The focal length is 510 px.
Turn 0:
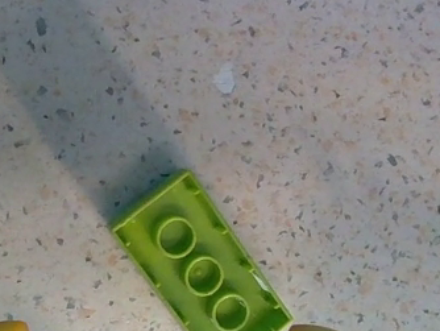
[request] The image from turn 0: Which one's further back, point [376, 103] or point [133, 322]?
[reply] Point [376, 103].
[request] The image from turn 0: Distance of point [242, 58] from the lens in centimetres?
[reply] About 18.0 cm.
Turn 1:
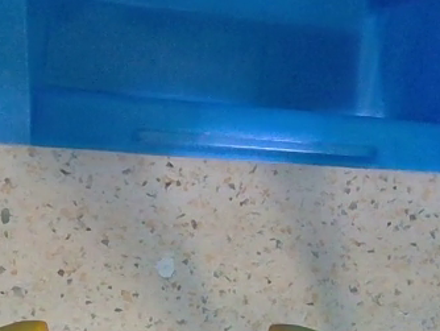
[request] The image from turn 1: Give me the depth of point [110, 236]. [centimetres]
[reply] About 19.1 cm.
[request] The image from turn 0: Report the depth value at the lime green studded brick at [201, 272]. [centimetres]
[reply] About 17.0 cm.
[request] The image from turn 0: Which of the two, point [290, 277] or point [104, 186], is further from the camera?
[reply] Point [290, 277].
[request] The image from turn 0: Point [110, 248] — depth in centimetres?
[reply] About 16.7 cm.
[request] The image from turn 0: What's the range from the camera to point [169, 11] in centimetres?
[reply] About 17.0 cm.
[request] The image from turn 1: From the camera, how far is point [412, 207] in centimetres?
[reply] About 23.2 cm.
